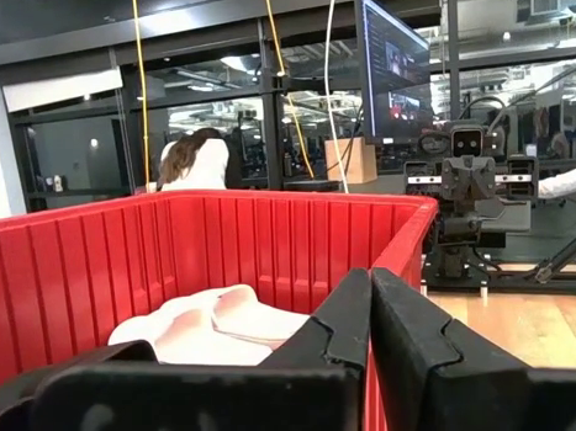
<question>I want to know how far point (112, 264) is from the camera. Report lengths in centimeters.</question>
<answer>56.5 centimeters.</answer>
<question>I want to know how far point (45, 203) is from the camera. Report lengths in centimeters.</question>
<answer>486.3 centimeters.</answer>
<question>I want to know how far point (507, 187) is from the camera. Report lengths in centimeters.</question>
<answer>54.3 centimeters.</answer>
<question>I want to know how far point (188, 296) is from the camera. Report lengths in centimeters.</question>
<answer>68.3 centimeters.</answer>
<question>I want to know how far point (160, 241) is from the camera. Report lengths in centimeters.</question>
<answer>64.0 centimeters.</answer>
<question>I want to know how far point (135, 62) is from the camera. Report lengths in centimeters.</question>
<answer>390.0 centimeters.</answer>
